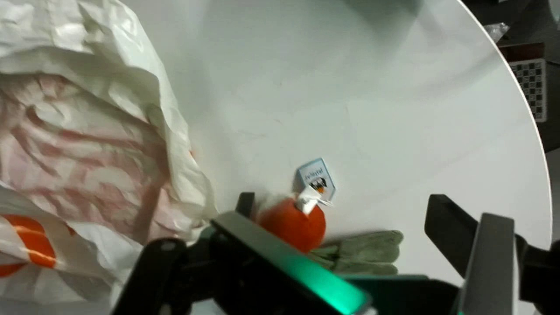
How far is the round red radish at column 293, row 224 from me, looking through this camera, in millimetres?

328 millimetres

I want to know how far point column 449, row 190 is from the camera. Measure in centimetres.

35.8 centimetres

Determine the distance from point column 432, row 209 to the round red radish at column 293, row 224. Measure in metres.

0.187 metres

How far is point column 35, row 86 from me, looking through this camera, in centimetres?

37.1 centimetres

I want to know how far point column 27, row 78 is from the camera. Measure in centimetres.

36.5 centimetres

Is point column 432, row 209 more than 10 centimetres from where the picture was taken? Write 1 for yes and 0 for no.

1

